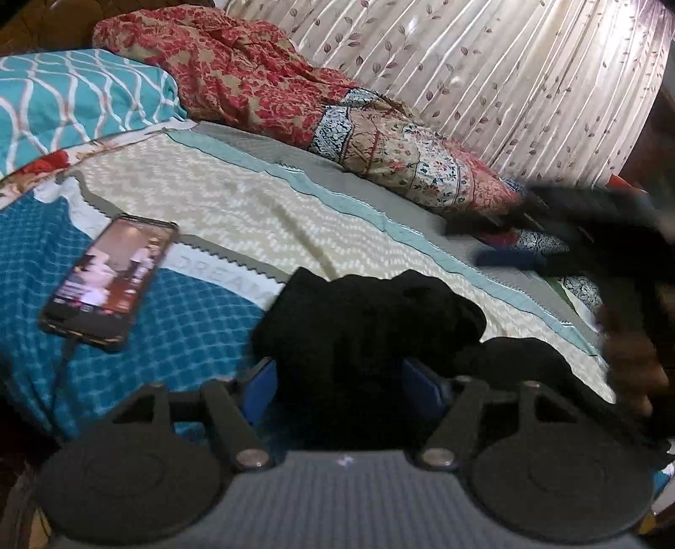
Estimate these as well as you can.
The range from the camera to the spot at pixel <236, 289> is 0.24 m.
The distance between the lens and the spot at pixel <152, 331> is 0.18 m.
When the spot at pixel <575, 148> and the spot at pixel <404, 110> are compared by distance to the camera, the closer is the spot at pixel <404, 110>.
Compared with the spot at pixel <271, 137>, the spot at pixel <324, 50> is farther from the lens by 0.42 m.
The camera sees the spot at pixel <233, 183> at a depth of 0.39 m.
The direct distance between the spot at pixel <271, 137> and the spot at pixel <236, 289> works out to 0.53 m.
